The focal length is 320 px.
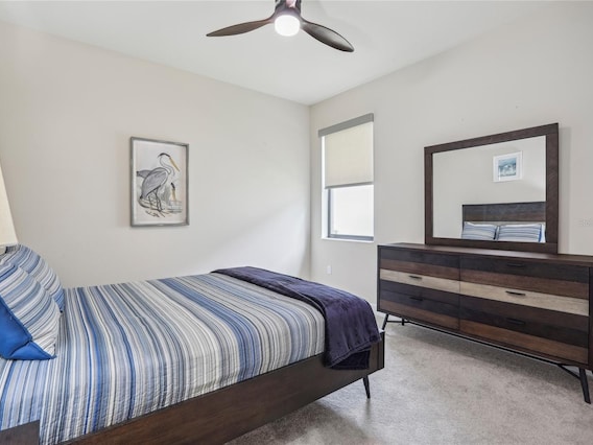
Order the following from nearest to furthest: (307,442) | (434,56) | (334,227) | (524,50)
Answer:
(307,442)
(524,50)
(434,56)
(334,227)

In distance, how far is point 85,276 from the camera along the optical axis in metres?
2.91

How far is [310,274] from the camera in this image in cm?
477

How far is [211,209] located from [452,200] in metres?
2.59

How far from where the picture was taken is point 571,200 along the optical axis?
247cm

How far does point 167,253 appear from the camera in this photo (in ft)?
11.1

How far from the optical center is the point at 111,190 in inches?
119

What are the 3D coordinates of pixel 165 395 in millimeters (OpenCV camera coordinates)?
(-509, 670, 1201)

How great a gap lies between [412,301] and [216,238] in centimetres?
224

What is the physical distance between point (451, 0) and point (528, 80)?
3.07 feet

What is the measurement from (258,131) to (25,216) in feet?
8.67

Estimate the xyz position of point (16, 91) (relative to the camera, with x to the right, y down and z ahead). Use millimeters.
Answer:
(-2373, -1109, 2560)

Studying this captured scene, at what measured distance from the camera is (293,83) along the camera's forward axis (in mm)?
3854

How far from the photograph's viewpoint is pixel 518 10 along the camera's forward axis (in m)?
2.61

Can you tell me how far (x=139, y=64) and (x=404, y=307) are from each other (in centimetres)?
357

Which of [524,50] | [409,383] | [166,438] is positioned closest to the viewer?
[166,438]

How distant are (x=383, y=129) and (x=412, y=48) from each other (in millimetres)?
871

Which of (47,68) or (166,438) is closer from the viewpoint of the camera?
(166,438)

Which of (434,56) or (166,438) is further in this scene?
(434,56)

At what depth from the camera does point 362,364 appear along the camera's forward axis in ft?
6.06

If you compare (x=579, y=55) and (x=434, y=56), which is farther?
(x=434, y=56)

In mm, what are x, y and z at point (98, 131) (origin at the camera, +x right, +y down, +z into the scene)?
(-1912, -882, 2959)

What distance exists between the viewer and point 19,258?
1734 millimetres
